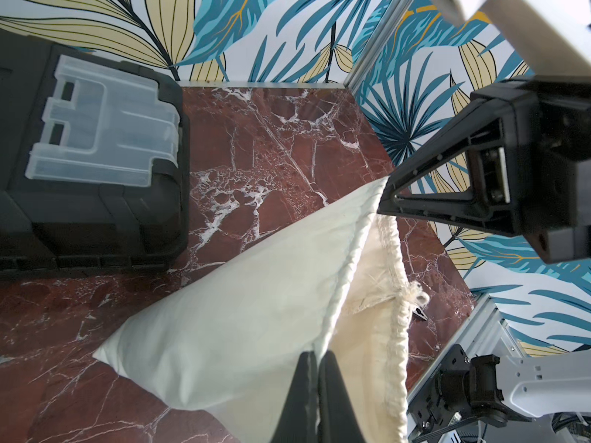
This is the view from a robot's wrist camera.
Which is closest to the camera between the spot at (x=538, y=56) and the spot at (x=57, y=155)? Tell me briefly.
The spot at (x=538, y=56).
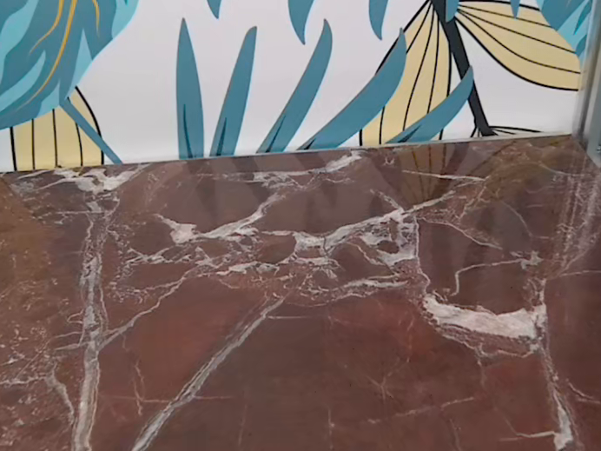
Which is closest to the camera between the spot at (x=335, y=443) and the spot at (x=436, y=222)? Tell me briefly.
The spot at (x=335, y=443).
